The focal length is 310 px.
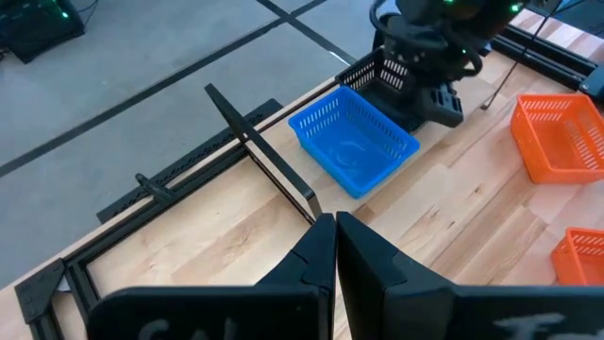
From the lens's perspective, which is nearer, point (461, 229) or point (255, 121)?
point (461, 229)

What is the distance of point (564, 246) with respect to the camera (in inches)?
15.24

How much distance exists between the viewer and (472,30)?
13.22 inches

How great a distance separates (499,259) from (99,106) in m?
2.168

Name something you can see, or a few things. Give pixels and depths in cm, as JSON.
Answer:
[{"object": "black basket", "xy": [383, 76], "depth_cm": 59.9}]

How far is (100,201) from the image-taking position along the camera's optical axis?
1509mm

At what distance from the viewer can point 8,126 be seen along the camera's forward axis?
1.814m

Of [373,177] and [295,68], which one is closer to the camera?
[373,177]

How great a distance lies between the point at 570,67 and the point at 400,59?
476 millimetres

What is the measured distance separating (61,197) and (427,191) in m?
1.775

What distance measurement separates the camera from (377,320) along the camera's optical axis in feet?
0.205

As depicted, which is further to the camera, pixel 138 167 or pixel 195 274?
pixel 138 167

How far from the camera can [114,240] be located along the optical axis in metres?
0.456

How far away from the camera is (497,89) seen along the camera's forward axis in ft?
1.780

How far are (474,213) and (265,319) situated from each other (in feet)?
1.646

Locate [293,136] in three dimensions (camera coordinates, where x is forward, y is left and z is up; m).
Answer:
(0.534, 0.021, 0.063)

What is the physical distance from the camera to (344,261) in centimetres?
8.7

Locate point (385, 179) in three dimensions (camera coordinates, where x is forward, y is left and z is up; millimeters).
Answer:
(497, -131, -11)
